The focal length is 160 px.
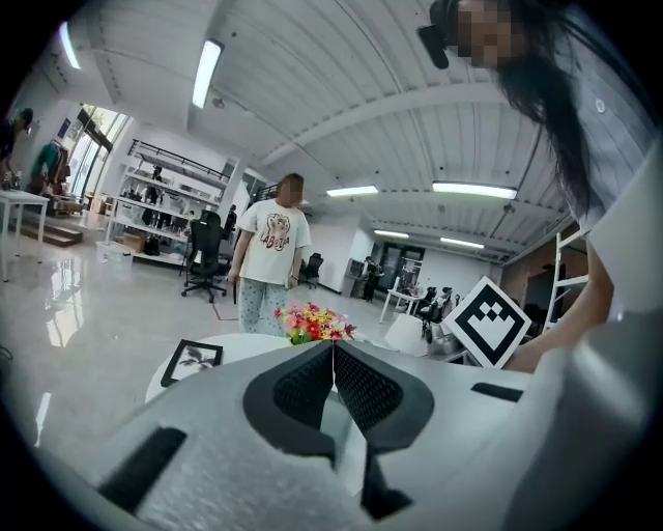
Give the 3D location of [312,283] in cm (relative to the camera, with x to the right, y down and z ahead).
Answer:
(-64.3, 63.0, 500.5)

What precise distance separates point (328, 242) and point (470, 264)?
503.4 cm

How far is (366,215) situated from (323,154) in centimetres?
272.4

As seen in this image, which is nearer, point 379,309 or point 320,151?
point 320,151

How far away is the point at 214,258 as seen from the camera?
169.7cm

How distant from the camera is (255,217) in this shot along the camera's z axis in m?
1.013

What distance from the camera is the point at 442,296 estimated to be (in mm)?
2966

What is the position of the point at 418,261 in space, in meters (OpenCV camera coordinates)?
(2.989, -0.080, 5.066)

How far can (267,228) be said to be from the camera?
101.6 cm

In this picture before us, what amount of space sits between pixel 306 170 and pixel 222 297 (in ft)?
10.255

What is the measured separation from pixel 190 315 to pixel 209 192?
2780 millimetres

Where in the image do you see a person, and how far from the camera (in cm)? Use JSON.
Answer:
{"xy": [270, 254], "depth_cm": 103.8}

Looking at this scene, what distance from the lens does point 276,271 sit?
1065 mm

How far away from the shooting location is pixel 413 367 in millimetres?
60

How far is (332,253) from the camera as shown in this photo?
521.7 cm

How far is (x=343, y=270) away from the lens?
4978 millimetres

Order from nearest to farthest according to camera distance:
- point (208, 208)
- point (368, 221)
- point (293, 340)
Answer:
1. point (293, 340)
2. point (208, 208)
3. point (368, 221)
